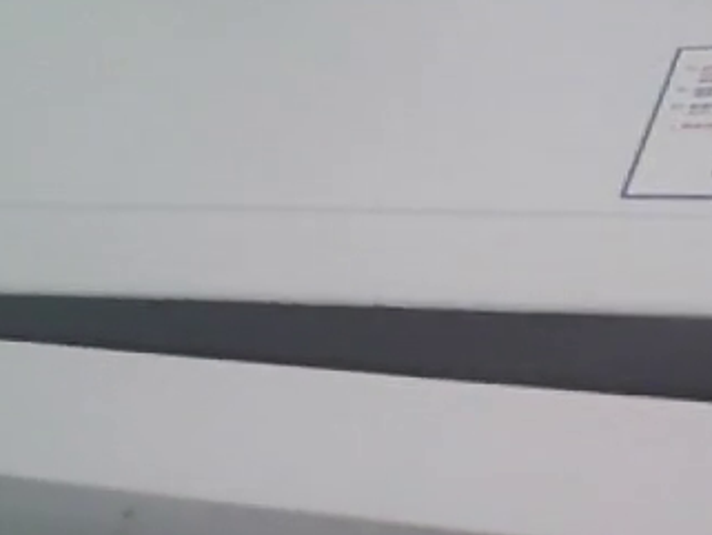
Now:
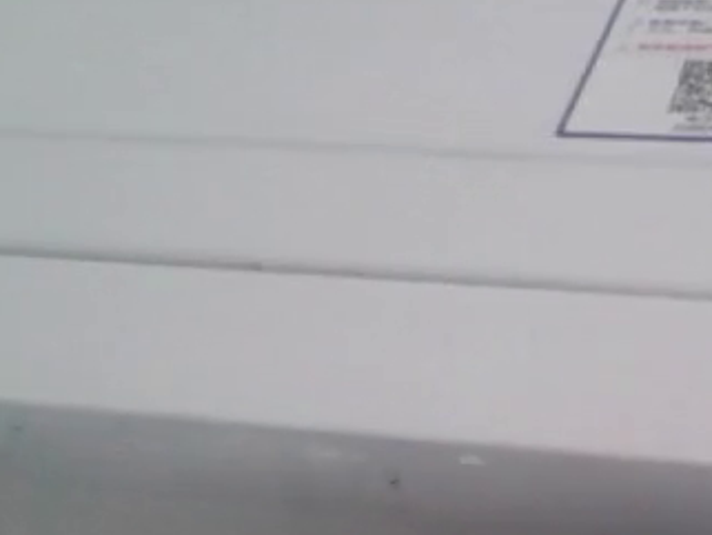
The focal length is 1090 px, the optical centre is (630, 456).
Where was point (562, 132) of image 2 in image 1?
[624, 194]
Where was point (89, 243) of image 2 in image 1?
[233, 290]
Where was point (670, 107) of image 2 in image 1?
out of view
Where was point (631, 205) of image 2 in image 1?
[685, 249]
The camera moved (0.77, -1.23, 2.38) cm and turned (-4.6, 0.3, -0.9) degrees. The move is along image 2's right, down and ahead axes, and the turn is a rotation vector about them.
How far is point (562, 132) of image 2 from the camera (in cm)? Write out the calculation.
Match in image 1: (624, 194)
Lens distortion: small
Corrected for the turn = (624, 194) rotated by (4.6, -0.3, 0.9) degrees = (623, 99)
Disparity in x = 623 − 562 = 61 px
Pixels from centre = 623 − 630 = -7 px
Depth = (focal length × move right − pixels from centre × move ahead) / disparity = (1090 × 0.77 − (-7) × 2.38) / 61 = (839.3 − (-16.66)) / 61 = 855.96 / 61 = 14.0 cm
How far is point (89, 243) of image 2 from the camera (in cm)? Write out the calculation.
Match in image 1: (233, 290)
Lens distortion: small
Corrected for the turn = (233, 290) rotated by (4.6, -0.3, 0.9) degrees = (224, 192)
Disparity in x = 224 − 89 = 135 px
Pixels from centre = 224 − 630 = -406 px
Depth = (focal length × move right − pixels from centre × move ahead) / disparity = (1090 × 0.77 − (-406) × 2.38) / 135 = (839.3 − (-966.28)) / 135 = 1805.58 / 135 = 13.4 cm
